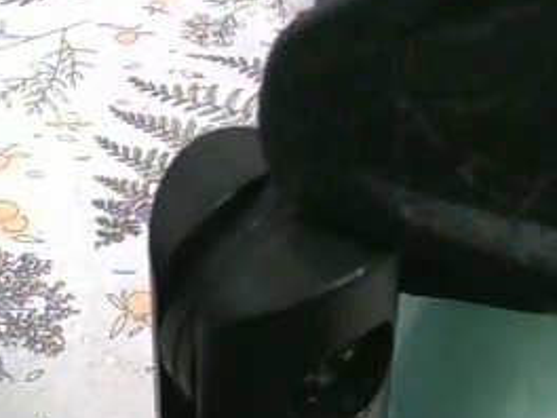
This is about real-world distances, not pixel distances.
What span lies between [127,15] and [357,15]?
0.34 m

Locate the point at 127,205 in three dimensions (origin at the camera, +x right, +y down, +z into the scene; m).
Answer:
(-0.051, 0.000, 0.311)

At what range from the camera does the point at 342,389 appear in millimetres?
79

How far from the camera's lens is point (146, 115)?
347mm

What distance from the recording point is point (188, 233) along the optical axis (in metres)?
0.08

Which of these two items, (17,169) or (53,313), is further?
(17,169)

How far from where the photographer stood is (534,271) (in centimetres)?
6.5

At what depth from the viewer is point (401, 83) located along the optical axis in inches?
2.58

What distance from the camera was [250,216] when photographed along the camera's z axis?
0.08 metres

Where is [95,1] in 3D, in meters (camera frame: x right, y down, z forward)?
(-0.076, -0.086, 0.395)

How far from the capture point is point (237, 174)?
3.07 inches

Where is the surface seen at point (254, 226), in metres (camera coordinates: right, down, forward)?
(-0.002, 0.002, 0.075)

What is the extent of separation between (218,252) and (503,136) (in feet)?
0.08

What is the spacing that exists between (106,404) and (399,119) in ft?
0.68

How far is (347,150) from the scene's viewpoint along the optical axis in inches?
2.68

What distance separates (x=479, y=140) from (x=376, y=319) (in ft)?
0.06

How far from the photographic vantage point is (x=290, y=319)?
0.07 m

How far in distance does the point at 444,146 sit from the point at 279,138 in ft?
0.04

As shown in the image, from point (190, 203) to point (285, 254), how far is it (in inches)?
0.42
